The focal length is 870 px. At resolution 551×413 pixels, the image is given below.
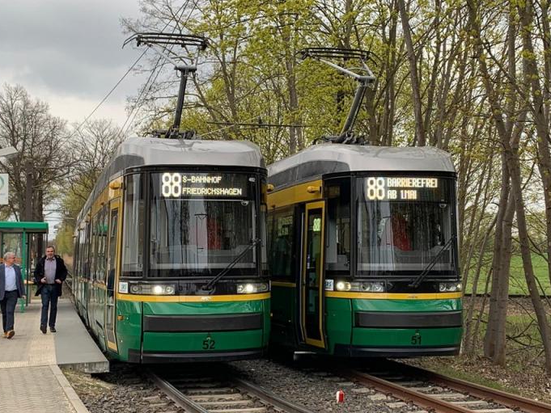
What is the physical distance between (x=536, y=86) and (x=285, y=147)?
19067mm

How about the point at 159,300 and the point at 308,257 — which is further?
the point at 308,257

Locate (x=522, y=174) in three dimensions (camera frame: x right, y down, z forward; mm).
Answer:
(6549, -837, 23110)

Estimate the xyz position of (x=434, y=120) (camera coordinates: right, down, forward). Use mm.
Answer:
(3426, -1861, 18735)

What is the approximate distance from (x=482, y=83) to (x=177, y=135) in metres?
7.08

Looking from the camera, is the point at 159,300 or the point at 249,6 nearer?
the point at 159,300

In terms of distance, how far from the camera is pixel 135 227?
11.3 m

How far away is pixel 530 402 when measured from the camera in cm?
972

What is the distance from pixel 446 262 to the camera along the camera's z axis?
1202cm

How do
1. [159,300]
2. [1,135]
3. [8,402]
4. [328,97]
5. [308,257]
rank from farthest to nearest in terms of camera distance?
[1,135], [328,97], [308,257], [159,300], [8,402]

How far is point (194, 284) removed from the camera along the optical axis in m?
11.0

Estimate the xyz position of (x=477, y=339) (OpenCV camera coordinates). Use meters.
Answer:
(6.30, 4.16, 27.15)

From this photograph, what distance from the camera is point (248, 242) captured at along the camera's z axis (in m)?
11.4

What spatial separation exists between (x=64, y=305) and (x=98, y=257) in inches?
681

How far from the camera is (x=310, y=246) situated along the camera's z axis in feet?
42.3

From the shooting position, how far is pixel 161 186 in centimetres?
1127

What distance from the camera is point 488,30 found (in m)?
19.4

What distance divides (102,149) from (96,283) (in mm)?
42765

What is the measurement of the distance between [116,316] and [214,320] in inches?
54.5

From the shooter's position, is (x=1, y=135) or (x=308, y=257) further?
(x=1, y=135)

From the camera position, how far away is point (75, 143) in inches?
2178

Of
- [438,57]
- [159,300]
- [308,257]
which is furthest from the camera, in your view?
[438,57]

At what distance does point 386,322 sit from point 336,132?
11.1 metres
